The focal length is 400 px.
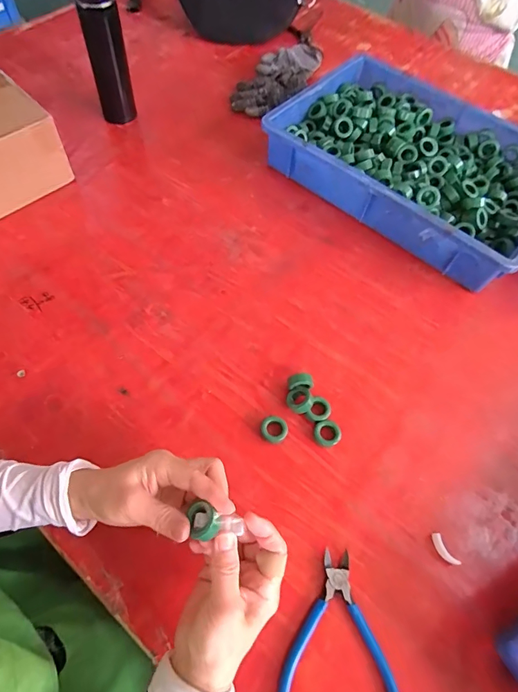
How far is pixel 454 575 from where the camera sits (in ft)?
1.337

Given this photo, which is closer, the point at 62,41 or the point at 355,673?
the point at 355,673

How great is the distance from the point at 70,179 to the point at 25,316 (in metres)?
0.257

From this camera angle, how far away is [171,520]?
31.6cm

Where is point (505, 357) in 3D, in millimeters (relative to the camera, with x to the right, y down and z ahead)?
(326, 18, 543)

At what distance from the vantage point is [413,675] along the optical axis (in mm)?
362

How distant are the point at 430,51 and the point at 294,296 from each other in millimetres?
758

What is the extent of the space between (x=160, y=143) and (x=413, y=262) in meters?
0.472

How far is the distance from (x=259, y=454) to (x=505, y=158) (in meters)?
0.635

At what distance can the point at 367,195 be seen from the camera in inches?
23.48

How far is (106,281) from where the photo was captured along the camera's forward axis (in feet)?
1.800

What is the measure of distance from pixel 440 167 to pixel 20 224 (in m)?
0.657

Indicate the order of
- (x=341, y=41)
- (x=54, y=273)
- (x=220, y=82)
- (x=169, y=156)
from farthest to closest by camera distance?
(x=341, y=41)
(x=220, y=82)
(x=169, y=156)
(x=54, y=273)

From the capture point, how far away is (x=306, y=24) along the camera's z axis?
98.4cm

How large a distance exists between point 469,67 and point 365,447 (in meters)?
0.887

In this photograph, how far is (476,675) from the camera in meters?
0.366

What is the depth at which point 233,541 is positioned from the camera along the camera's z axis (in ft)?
1.033

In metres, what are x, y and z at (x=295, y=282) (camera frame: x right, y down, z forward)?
(0.051, -0.088, 0.577)

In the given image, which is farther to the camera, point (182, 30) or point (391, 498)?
point (182, 30)

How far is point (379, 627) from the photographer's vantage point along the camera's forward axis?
0.380 meters

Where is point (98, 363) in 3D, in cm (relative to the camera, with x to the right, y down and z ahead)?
(-20.5, 2.3, 49.2)

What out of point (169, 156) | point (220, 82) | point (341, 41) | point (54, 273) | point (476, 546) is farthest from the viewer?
point (341, 41)

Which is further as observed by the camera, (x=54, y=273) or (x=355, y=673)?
(x=54, y=273)
